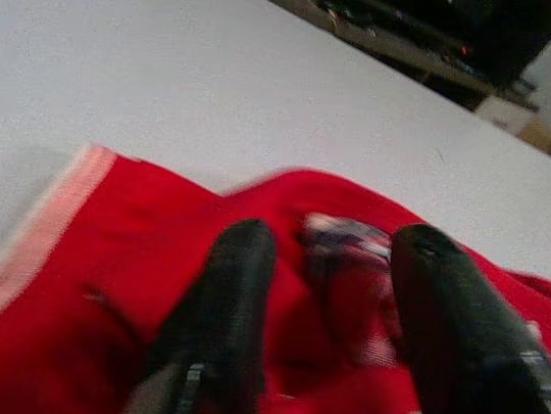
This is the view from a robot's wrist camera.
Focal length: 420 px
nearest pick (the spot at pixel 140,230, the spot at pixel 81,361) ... the spot at pixel 81,361
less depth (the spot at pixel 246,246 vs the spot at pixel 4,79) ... the spot at pixel 246,246
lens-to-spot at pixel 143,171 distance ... 184 mm
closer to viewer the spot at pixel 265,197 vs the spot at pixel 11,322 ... the spot at pixel 11,322
